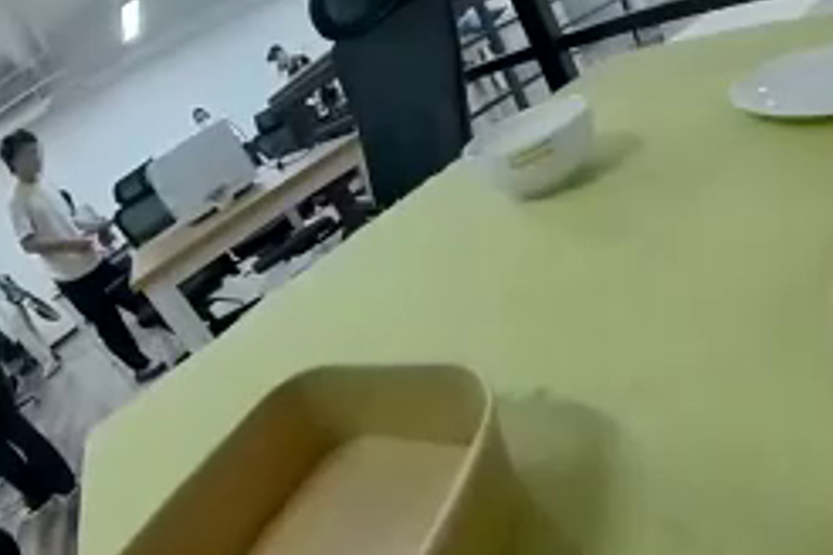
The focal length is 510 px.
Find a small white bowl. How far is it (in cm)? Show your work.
Pixel: (533, 150)
Edge pixels: (485, 174), (590, 127)
Size in pixels = sqrt((590 - 485)^2 + (174 - 127)^2) = 115 px
True size: about 7.9 cm
Depth = focal length * true size / size in pixels = 510 * 7.9 / 115 = 35.0 cm
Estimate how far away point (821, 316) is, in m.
0.149
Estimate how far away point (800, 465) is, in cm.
11.6
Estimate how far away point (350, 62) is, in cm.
110.9
